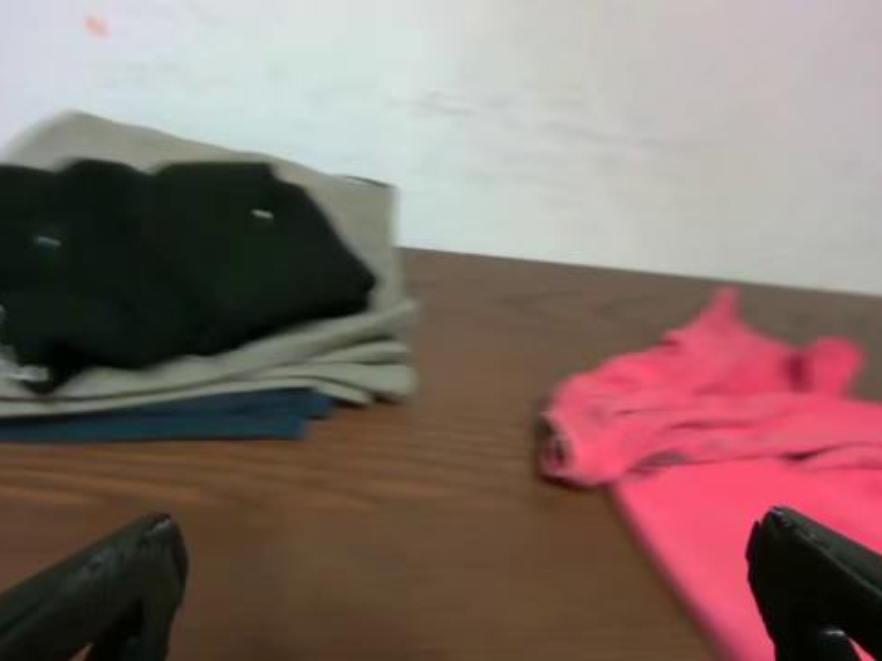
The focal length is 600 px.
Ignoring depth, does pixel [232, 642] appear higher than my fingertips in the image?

no

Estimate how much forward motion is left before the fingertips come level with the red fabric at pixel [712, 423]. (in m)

approx. 0.289 meters

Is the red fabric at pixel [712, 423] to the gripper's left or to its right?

right

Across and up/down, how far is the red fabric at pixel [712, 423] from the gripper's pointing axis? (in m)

right: 0.176 meters, down: 0.178 meters

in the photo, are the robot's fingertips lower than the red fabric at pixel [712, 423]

yes

